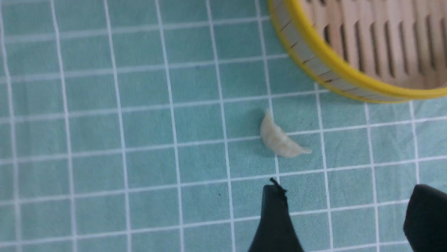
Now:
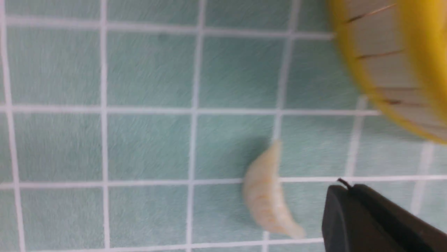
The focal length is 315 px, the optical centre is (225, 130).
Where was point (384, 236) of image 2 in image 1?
on the gripper
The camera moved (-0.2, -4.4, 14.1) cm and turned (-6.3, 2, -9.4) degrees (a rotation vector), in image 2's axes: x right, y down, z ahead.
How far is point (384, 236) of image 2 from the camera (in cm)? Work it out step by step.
Match in image 1: it moves with the camera, so can't triangulate
Depth ~ 8.7 cm
